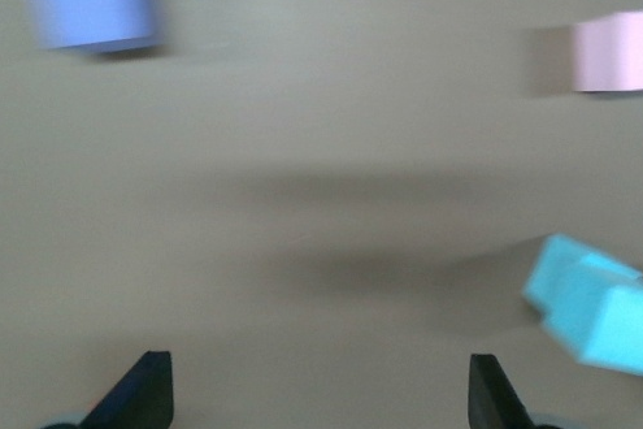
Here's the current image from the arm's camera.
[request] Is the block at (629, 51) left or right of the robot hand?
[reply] My answer: right.
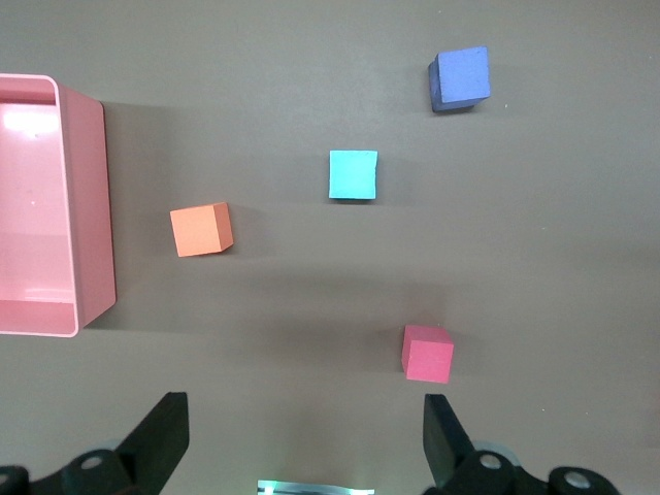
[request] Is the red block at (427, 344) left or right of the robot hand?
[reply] My answer: right.
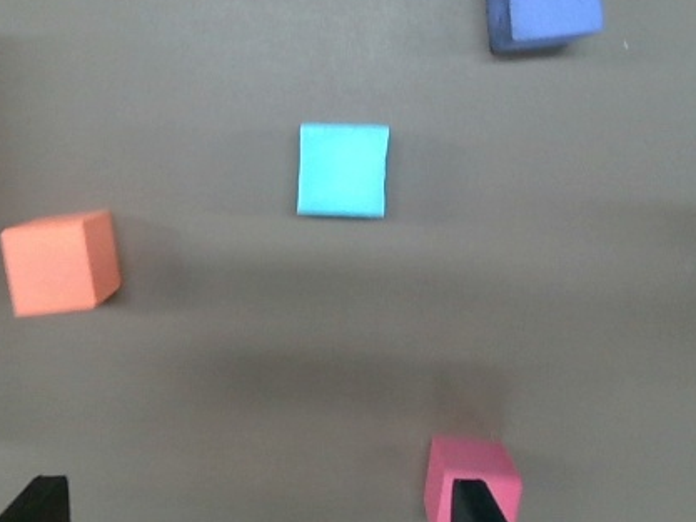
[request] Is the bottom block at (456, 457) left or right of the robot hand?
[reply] My answer: right.
